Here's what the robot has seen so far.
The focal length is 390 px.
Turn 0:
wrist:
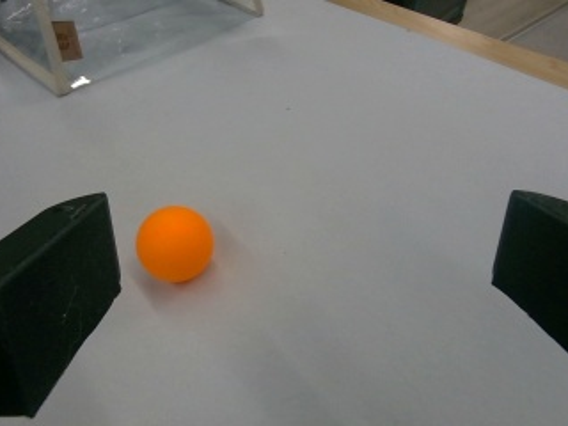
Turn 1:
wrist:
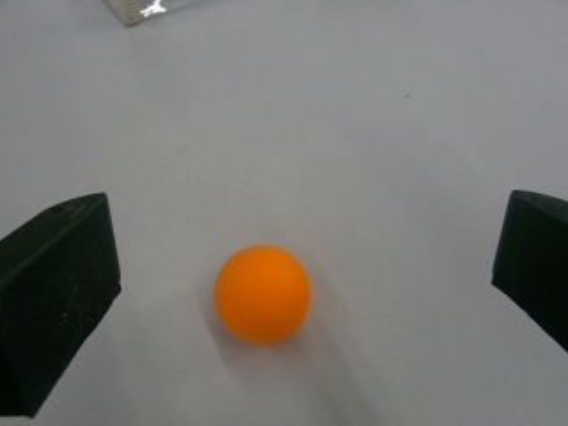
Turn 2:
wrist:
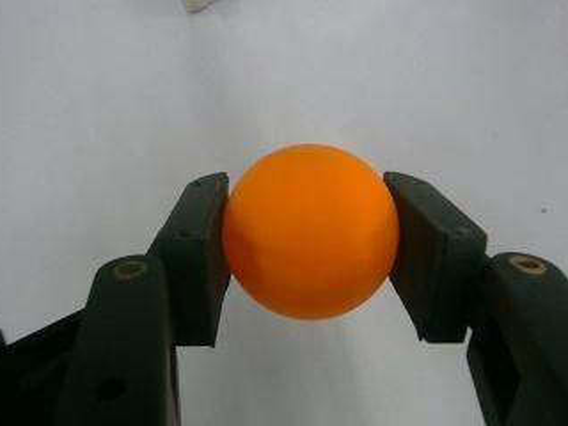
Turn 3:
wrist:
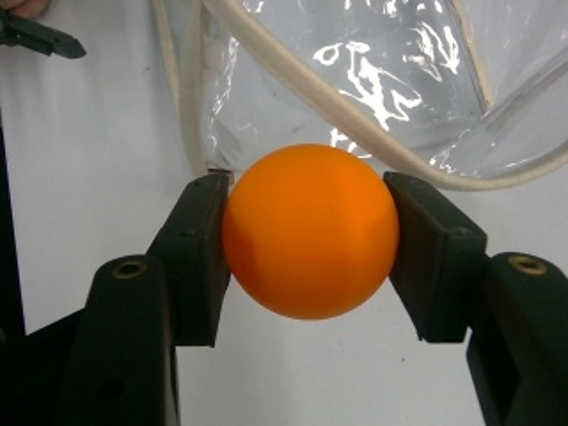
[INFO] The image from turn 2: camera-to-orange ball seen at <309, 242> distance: 8.8 centimetres
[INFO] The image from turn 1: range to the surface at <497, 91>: 25.9 centimetres
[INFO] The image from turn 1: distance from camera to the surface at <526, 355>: 17.5 centimetres
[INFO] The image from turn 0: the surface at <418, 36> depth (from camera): 41.6 centimetres
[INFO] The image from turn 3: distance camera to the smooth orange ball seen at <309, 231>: 8.8 centimetres
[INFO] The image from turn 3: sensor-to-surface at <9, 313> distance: 41.9 centimetres
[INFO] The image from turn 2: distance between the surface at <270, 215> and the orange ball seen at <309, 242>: 1.1 centimetres
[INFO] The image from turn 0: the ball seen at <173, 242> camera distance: 19.2 centimetres
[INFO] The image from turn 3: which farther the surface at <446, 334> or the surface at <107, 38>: the surface at <107, 38>
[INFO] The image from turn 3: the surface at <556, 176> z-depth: 30.7 centimetres
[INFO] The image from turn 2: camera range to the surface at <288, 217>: 8.9 centimetres
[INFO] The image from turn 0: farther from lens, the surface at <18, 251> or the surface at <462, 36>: the surface at <462, 36>
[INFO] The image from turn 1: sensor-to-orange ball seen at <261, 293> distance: 14.9 centimetres
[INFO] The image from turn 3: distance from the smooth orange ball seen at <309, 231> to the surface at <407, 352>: 25.0 centimetres
